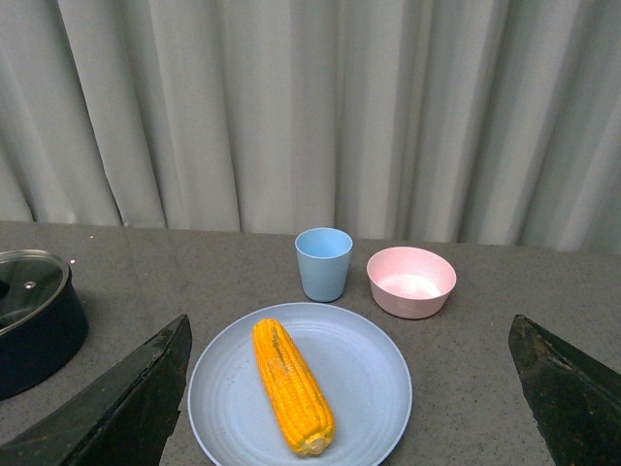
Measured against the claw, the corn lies left.
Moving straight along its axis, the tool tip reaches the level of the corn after 0.139 m.
